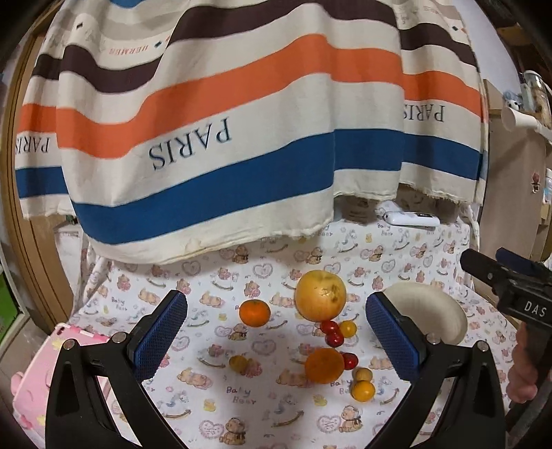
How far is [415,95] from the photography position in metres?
0.30

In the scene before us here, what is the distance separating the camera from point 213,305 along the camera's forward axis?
363mm

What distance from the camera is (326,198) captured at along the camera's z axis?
0.24 m

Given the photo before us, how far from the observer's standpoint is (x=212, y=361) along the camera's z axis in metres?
0.25

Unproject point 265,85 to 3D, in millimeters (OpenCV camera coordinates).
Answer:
(-12, -191, 233)

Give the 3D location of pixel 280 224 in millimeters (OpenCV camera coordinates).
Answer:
(8, -8, 274)

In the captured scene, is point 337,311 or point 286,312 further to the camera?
point 286,312

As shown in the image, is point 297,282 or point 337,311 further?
point 297,282

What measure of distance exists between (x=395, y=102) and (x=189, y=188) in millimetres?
335

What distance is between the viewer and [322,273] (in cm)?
34.4

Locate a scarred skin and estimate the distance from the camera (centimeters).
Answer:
(319, 294), 31.0 centimeters

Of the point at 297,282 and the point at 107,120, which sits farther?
the point at 297,282

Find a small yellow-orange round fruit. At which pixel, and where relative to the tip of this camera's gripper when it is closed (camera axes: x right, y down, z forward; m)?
[347, 328], offset (0.113, 0.116, 0.158)

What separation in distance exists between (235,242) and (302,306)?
0.487ft

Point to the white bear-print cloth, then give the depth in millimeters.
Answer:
(214, 390), 202 millimeters

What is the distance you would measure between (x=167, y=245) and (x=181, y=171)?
109 millimetres

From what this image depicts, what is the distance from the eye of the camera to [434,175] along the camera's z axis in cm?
31.2

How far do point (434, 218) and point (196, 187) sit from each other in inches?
18.48

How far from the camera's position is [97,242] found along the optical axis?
242 millimetres

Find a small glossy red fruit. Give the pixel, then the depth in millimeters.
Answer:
[348,360], 230 millimeters

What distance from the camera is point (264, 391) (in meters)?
0.21
